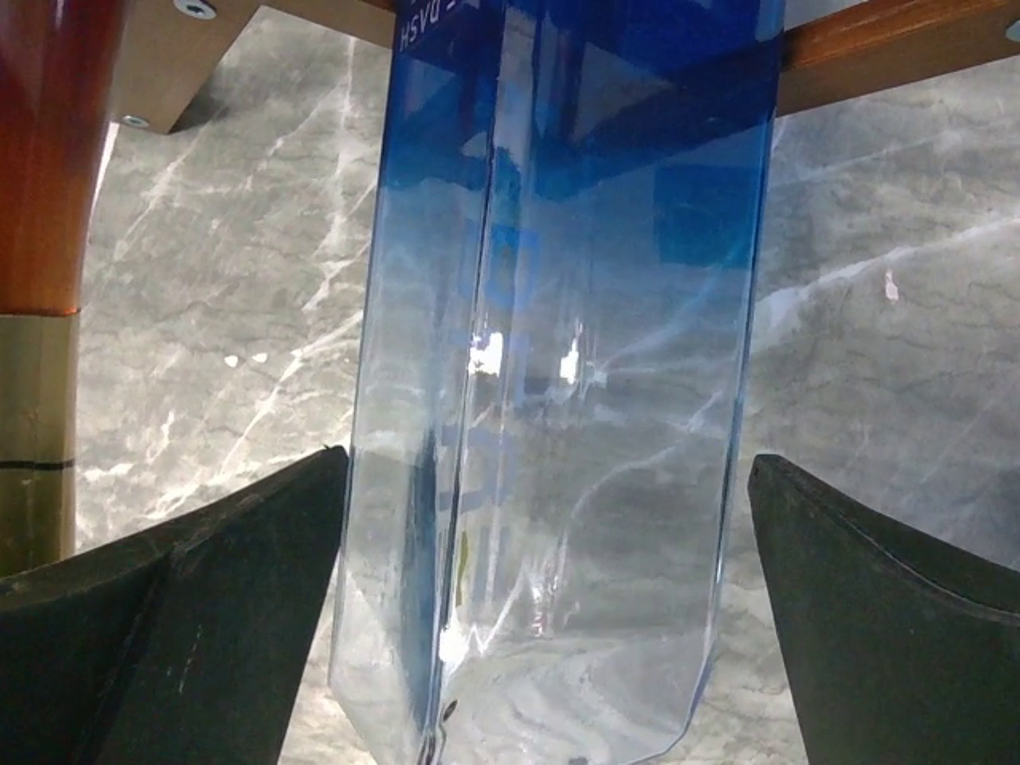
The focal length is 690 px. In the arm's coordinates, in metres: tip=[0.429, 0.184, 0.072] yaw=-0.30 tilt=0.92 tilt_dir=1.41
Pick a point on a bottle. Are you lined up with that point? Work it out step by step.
Bottle: pixel (0, 64)
Spot straight below the gripper: (592, 447)
Offset right in the image ≈ -0.052 m
Offset up in the image ≈ 0.055 m
Image right, in the arm's axes = (cos(yaw), sin(yaw)) = (cos(-0.30), sin(-0.30)) = (0.955, -0.296)
Image up, in the arm's axes = (-sin(yaw), cos(yaw)) = (0.296, 0.955)
Move = offset right × image right + offset up × image up = -0.052 × (0.955, -0.296) + 0.055 × (0.296, 0.955) = (-0.033, 0.068) m
Target = tip + move = (0.429, 0.184) + (-0.033, 0.068) = (0.396, 0.252) m
Length of the move = √((-0.033)² + 0.068²) = 0.076 m
Lined up (within 0.02 m)? 0.076 ≥ 0.02, so no
